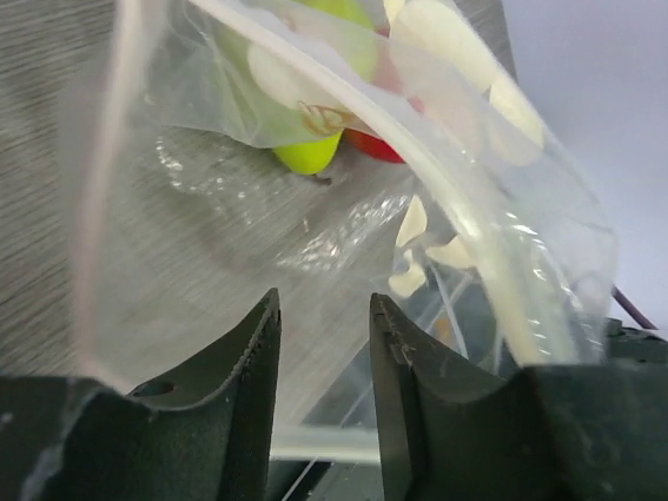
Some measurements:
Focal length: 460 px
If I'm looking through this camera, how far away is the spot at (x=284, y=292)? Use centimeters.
26.1 centimeters.
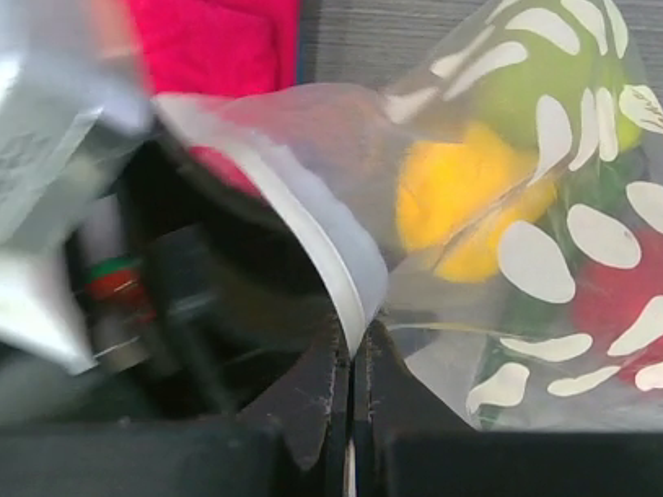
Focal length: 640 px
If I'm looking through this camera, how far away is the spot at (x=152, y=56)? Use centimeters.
37.6 centimeters.
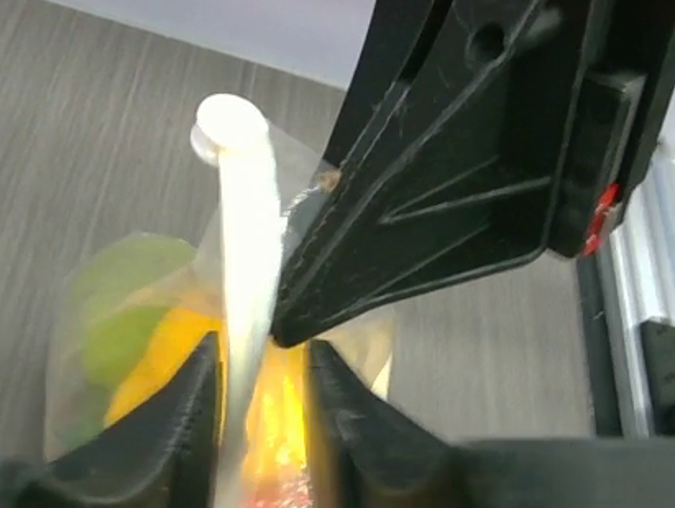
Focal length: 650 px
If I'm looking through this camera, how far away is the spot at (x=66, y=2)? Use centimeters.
50.7 centimeters.
